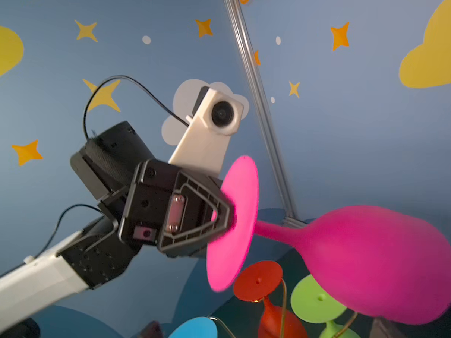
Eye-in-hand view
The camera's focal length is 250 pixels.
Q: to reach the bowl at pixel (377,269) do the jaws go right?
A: Yes.
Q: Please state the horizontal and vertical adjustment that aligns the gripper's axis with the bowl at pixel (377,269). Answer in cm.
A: Right by 7.8 centimeters / down by 3.2 centimeters.
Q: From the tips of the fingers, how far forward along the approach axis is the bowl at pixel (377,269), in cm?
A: 6.3 centimeters.
